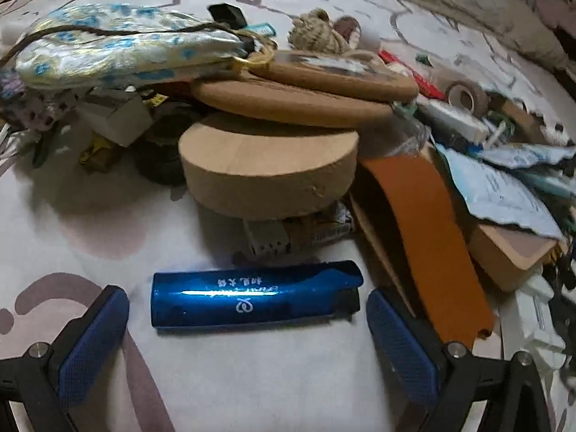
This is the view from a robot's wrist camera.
Prompt: A tight bounding box around the orange leather strip must grow to also include the shiny blue lighter. Which side edge has to be pushed outward, the left or right one?
Response: Left

Prompt: To tow the orange leather strip over to the thick wooden disc, which way should the robot drag it, left or right?
Response: Left

